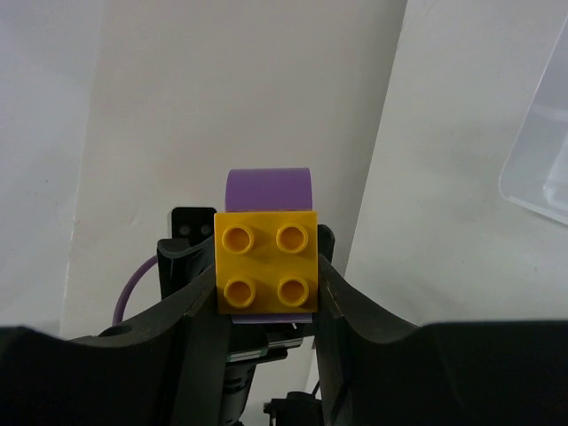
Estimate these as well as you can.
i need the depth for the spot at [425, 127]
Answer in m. 0.50 metres.
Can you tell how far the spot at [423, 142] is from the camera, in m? 0.49 metres.
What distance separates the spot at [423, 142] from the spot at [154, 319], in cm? 49 centimetres.
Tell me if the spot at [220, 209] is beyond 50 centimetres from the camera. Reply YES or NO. YES.
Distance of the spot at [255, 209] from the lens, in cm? 12 centimetres.
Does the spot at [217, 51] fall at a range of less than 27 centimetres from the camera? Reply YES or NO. NO.
